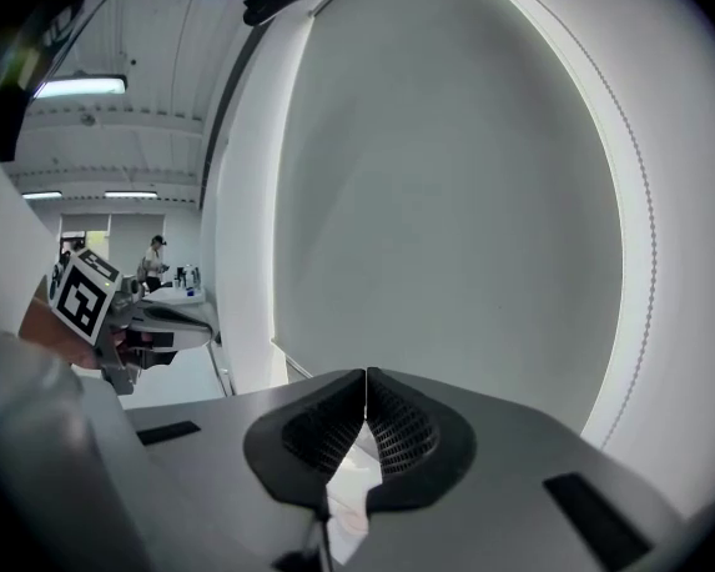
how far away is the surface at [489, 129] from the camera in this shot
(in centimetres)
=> Approximately 15.2 cm.
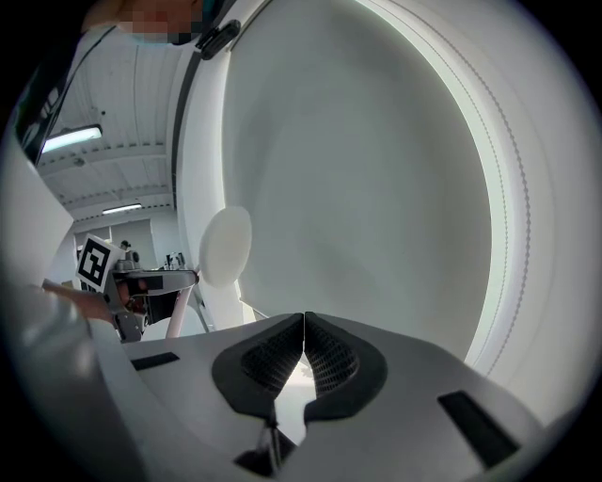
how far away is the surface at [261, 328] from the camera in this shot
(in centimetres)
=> Approximately 8.1 cm.
